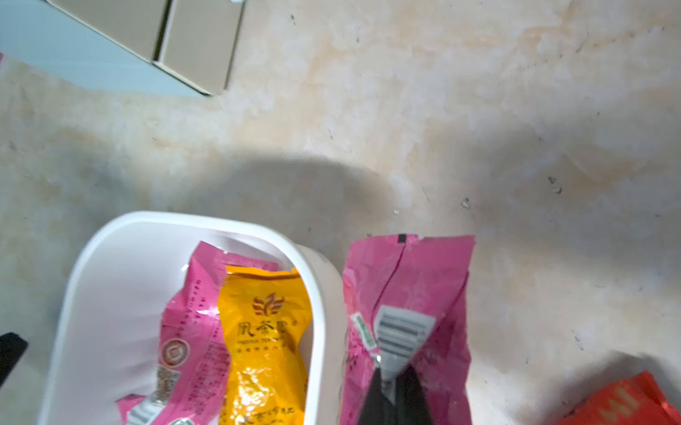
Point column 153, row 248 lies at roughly 20.7 cm from the camera.
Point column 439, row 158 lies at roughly 19.8 cm from the camera.
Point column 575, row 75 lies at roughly 17.7 cm from the camera.
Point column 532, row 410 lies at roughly 16.5 cm from the camera.
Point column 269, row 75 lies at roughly 24.8 cm from the camera.
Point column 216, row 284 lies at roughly 20.3 cm from the camera.
